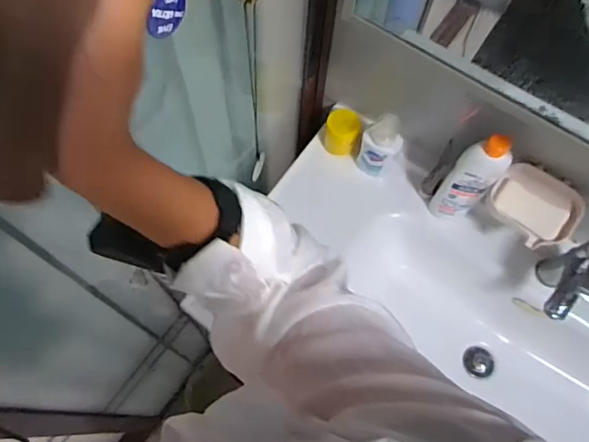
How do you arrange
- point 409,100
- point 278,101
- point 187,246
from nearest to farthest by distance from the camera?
1. point 187,246
2. point 278,101
3. point 409,100

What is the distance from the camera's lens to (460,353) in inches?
39.50

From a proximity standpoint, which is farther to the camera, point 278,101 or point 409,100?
point 409,100

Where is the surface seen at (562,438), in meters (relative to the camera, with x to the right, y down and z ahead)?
(0.512, 0.416, 0.982)

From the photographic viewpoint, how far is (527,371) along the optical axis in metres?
0.968

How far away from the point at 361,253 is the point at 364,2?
0.481 metres

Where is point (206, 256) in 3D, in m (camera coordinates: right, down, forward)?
(-0.059, 0.024, 0.336)

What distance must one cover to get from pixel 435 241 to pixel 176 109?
0.578 m

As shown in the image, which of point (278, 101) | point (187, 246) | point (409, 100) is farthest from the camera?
point (409, 100)

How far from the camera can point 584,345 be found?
91.0 cm

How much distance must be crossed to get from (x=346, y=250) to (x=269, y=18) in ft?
1.610

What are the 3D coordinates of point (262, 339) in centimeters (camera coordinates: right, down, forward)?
(-2.4, 8.8, 37.1)

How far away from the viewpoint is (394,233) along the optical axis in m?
0.975

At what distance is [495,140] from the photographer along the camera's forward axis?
71.5cm

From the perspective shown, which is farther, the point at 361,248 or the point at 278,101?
the point at 361,248

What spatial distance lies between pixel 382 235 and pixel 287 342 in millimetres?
652

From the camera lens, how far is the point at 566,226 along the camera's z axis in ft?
2.571

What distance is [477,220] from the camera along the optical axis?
90.4 cm

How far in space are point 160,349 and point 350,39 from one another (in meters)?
0.736

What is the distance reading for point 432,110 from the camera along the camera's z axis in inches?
35.53

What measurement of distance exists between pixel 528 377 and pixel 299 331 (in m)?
0.793

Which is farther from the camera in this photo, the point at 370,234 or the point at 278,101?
the point at 370,234

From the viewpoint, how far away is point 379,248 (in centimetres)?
99.1
